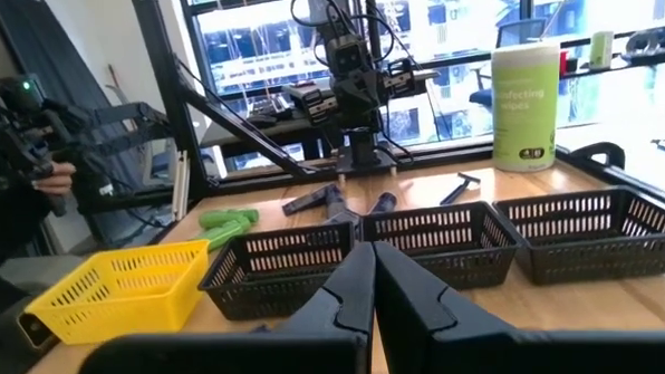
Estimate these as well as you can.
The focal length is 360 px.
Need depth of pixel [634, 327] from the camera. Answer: Approximately 28.2 centimeters
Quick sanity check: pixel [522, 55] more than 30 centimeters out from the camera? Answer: Yes
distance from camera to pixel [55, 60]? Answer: Approximately 248.9 centimeters
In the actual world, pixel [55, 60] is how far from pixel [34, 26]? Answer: Approximately 22.4 centimeters
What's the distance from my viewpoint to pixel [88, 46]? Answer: Approximately 297.3 centimeters
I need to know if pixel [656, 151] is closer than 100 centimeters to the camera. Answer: No
